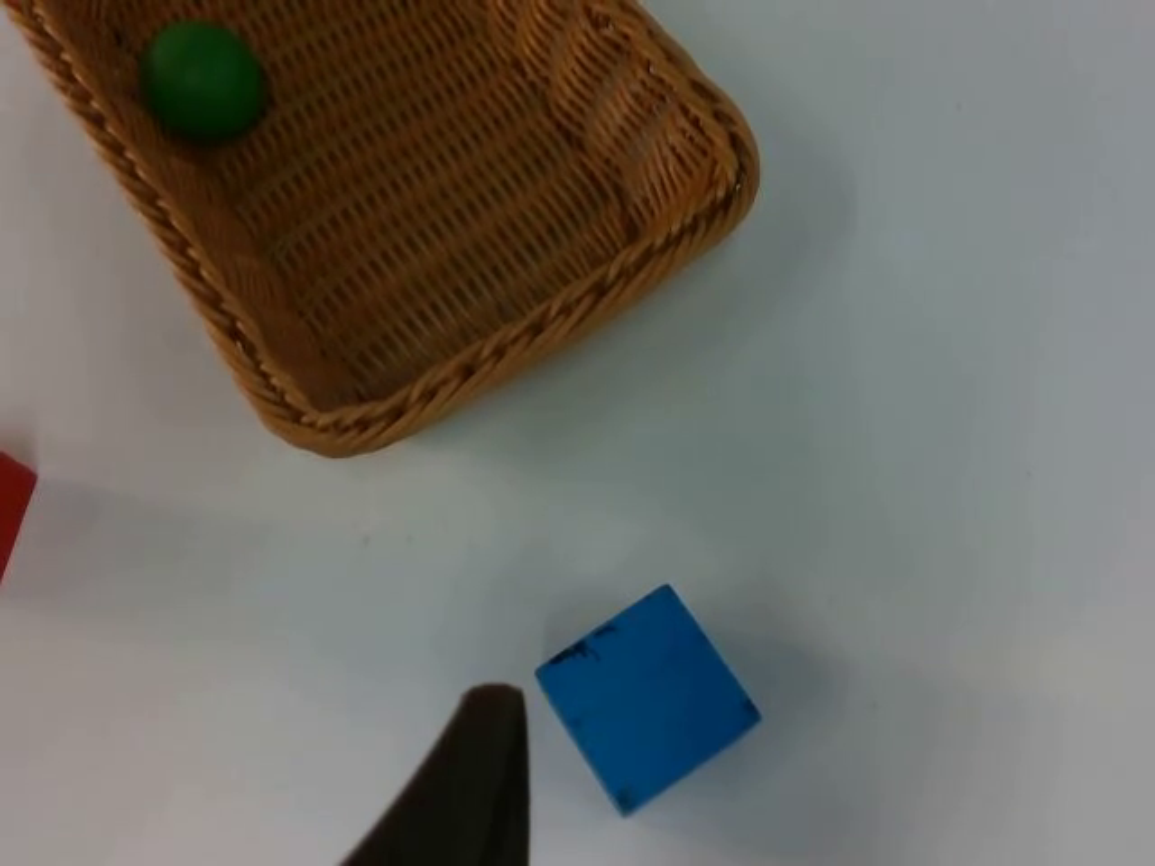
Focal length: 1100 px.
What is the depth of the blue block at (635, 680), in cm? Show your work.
Physical size ≈ 5.0 cm
Edges: (599, 626), (694, 769)
Size in the image = sqrt((694 - 599)^2 + (769 - 626)^2) = 172 px
Distance = focal length * physical size / size in the image = 1100 * 5.0 / 172 = 32.0 cm
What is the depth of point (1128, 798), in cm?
36.1
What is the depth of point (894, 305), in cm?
42.2
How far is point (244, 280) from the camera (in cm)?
38.0
